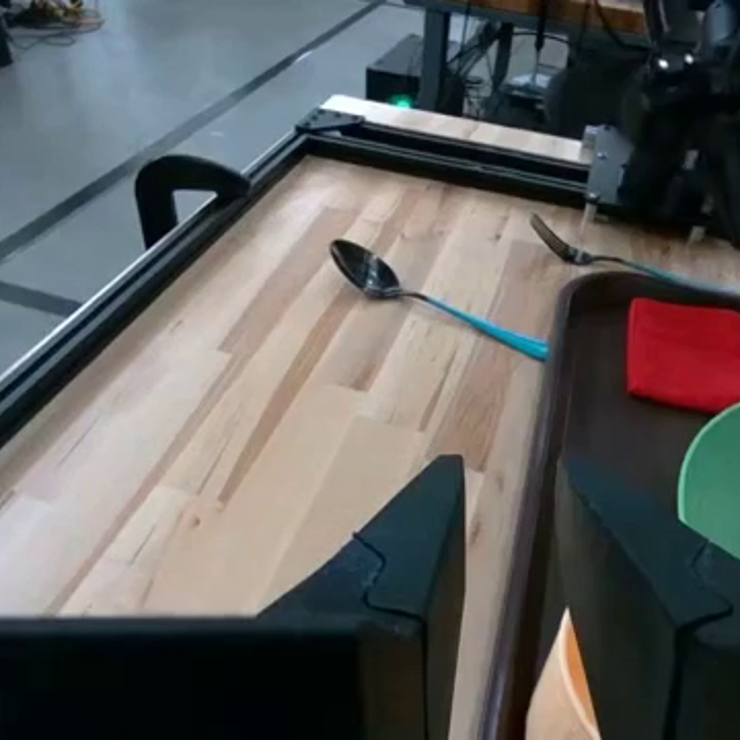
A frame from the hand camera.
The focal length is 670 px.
> What is the forward (approach-axis) distance from the jaw tips to the tan cup?
About 3.2 in
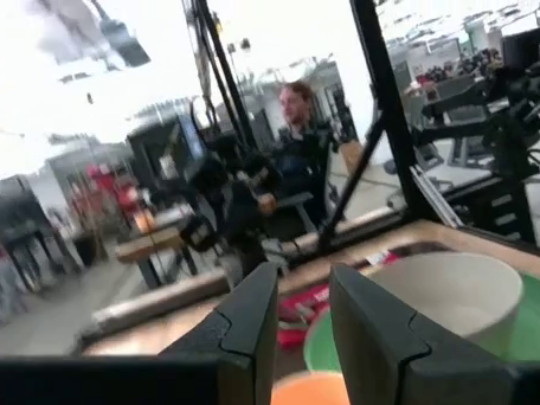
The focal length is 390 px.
> What is the forward (approach-axis) distance from the jaw tips to the orange cup located at (309, 394)?
About 4.9 in
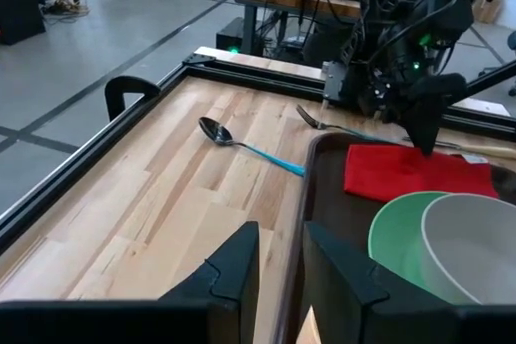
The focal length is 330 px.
> What is the forward (approach-axis) distance from the jaw tips to the white bowl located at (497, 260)?
About 9.2 in
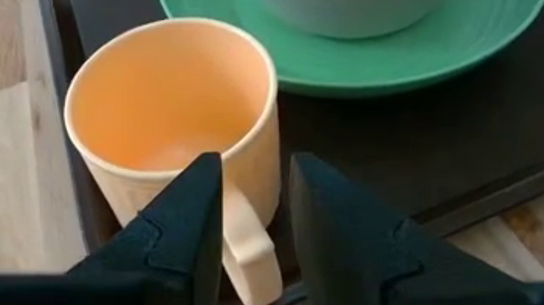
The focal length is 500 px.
> What is the forward (approach-axis) distance from the jaw tips to the cup located at (171, 96)?
About 5.6 in
